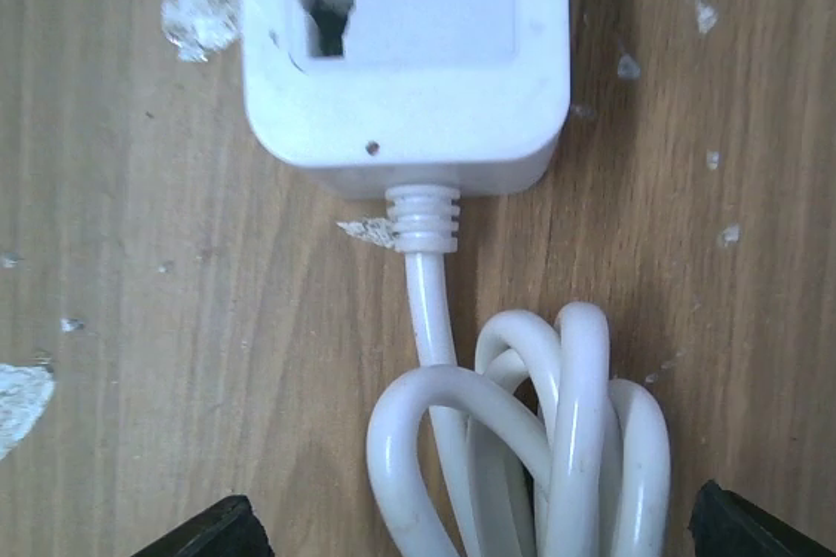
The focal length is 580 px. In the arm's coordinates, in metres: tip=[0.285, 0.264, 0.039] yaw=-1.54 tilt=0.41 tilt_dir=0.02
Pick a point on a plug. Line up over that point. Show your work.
Plug: pixel (391, 77)
Going straight down, the gripper lands at: (480, 501)
Gap right in the image ~ -0.012 m
Gap up in the image ~ 0.070 m
Image right, in the arm's axes = (cos(yaw), sin(yaw)) = (cos(-1.54), sin(-1.54)) = (0.031, -1.000)
Image up, in the arm's axes = (-sin(yaw), cos(yaw)) = (1.000, 0.031)
Move = gap right * image right + gap up * image up = -0.012 * (0.031, -1.000) + 0.070 * (1.000, 0.031) = (0.070, 0.014) m
Target = tip + move = (0.285, 0.264) + (0.070, 0.014) = (0.355, 0.278) m
Distance to move = sqrt(0.070**2 + 0.014**2) = 0.071 m
Lined up before the move (within 0.02 m)? 0.071 >= 0.02, so no
